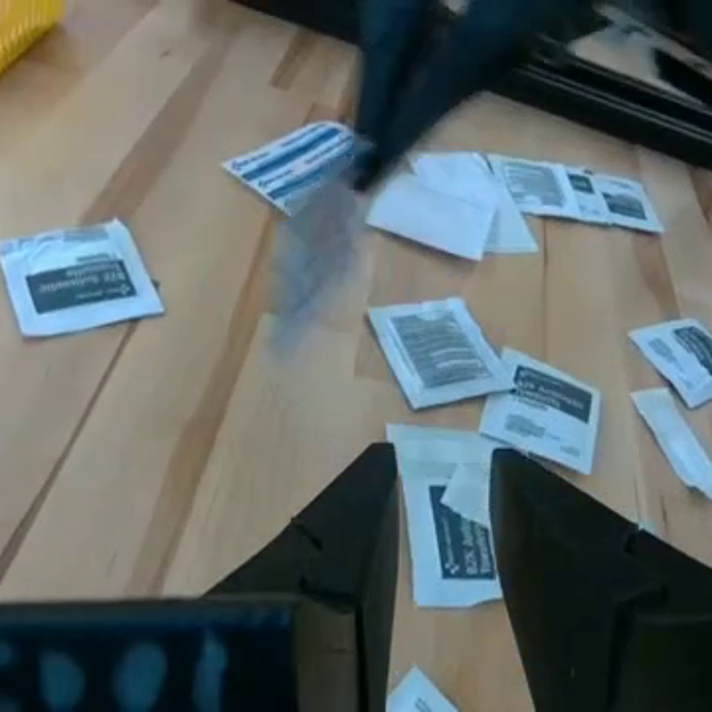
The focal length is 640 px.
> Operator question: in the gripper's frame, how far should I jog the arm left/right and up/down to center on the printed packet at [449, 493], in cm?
1.1 to the right, 7.3 down
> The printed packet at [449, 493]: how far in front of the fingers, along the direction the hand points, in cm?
11.2
